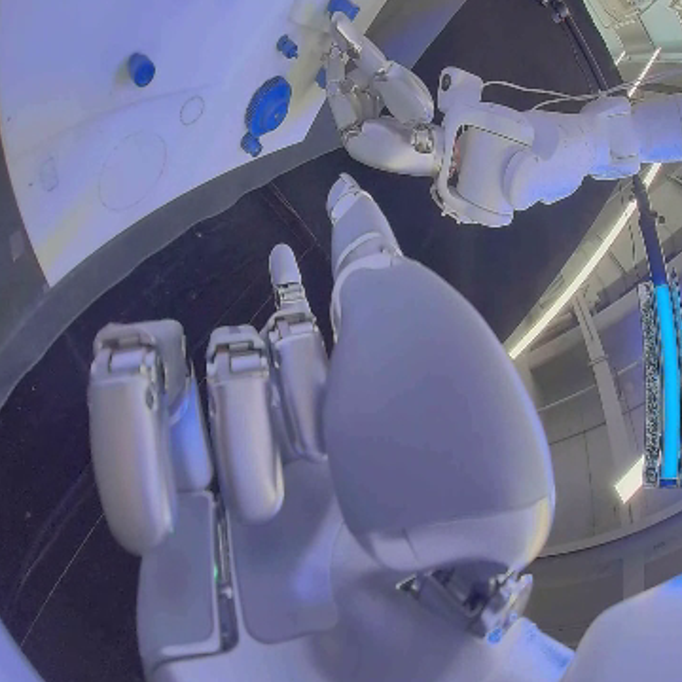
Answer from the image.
Of the spot at pixel (396, 53) and the spot at pixel (271, 124), the camera is farther from the spot at pixel (396, 53).
The 3D distance between the spot at pixel (396, 53) and the spot at pixel (271, 124) comes to 363 mm.
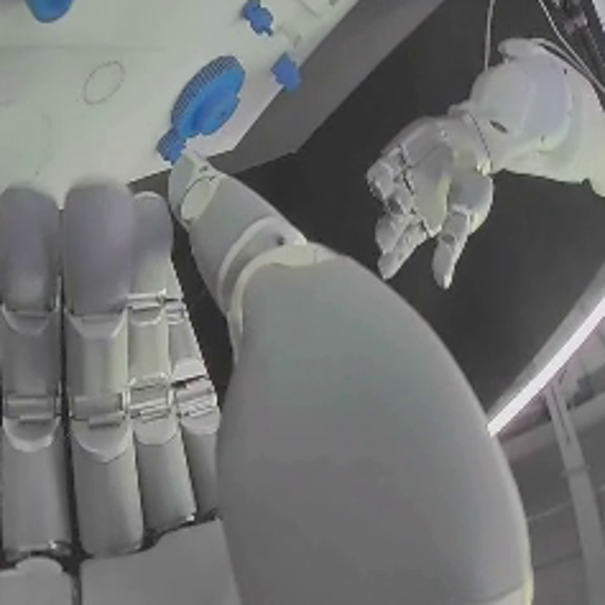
Of the spot at pixel (425, 37) and the spot at pixel (246, 3), the camera is farther from the spot at pixel (425, 37).
The 3D distance between the spot at pixel (504, 312) and the spot at pixel (463, 328) comes to 161 mm.
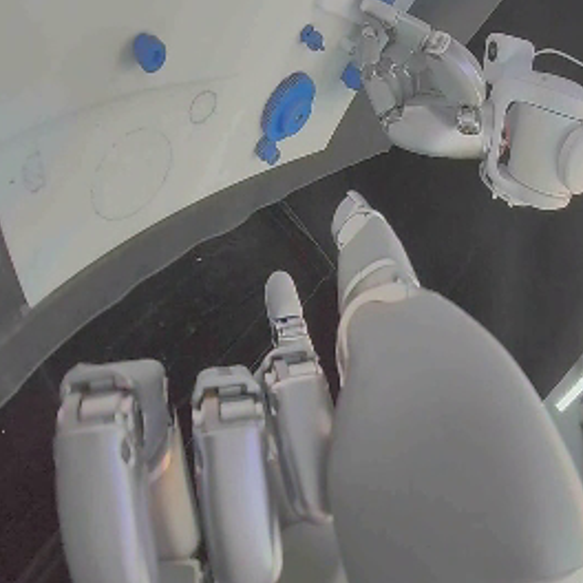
Of the spot at pixel (204, 65) and the spot at pixel (168, 299), the camera is farther from the spot at pixel (168, 299).
The 3D distance between the spot at pixel (204, 65) and the spot at pixel (557, 235) comes to 1146 mm.
